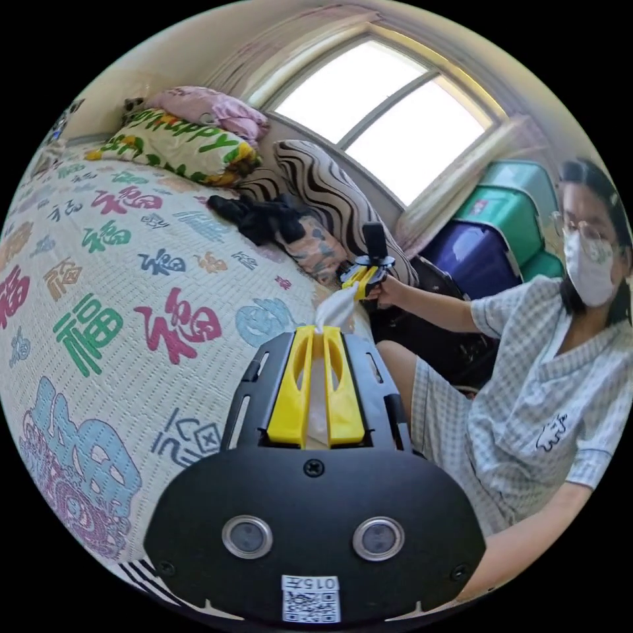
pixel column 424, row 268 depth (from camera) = 81.4cm.
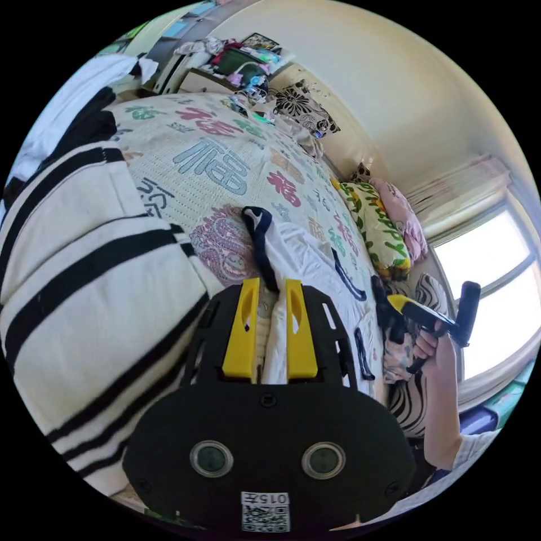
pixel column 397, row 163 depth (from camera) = 122.8cm.
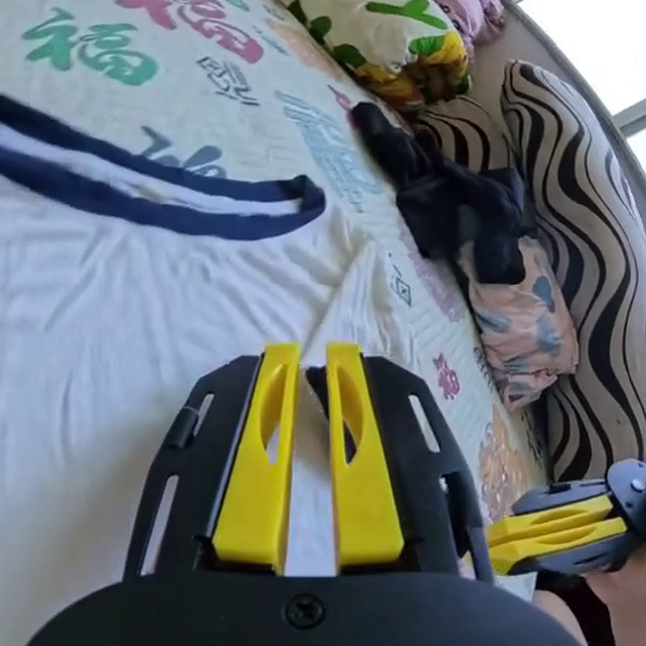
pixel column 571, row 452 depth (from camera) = 49.5cm.
